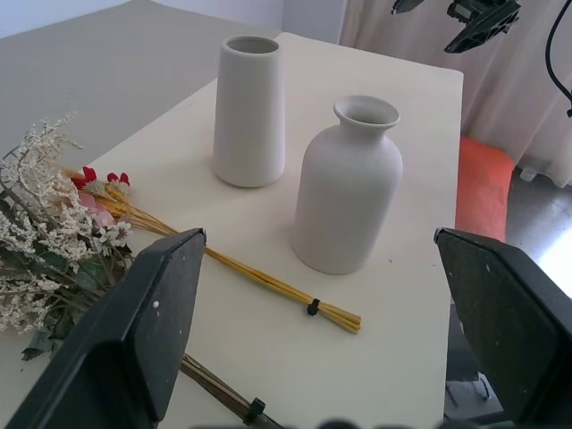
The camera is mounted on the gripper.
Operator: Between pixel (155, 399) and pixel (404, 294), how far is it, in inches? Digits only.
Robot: 10.5
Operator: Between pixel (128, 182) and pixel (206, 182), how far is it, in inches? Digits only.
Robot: 3.1
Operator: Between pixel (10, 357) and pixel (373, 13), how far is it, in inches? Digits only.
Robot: 55.3
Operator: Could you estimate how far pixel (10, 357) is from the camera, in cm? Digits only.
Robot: 23.4
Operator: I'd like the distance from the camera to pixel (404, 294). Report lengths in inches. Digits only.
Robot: 11.8
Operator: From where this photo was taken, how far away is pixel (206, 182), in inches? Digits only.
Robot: 15.1
